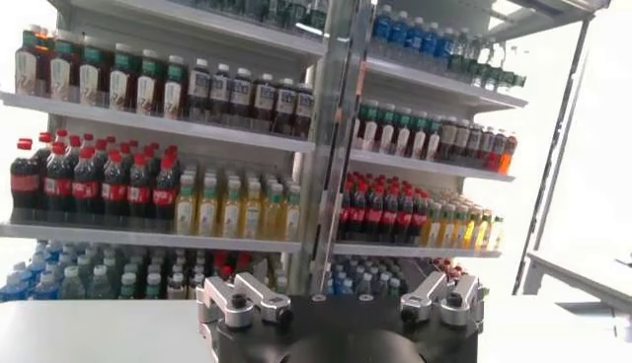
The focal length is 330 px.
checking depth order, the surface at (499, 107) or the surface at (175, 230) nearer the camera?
the surface at (175, 230)
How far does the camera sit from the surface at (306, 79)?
about 4.2 feet
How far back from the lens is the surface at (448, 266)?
about 5.1 feet
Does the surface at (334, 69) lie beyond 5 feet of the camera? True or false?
false
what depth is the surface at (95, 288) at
about 3.4 feet
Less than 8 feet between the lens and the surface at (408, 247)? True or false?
true
